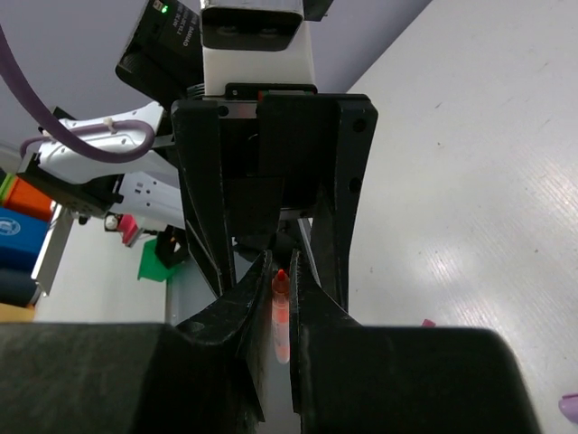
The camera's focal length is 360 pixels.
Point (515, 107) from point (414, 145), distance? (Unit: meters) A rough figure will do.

It's about 0.15 m.

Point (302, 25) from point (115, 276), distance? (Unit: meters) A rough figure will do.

It's about 1.77 m.

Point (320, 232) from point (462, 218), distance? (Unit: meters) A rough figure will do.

It's about 0.33 m.

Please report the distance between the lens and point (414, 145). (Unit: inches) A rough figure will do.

The depth is 23 in.

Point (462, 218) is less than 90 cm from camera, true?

Yep.

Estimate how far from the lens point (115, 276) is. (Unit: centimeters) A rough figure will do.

167 cm, roughly.

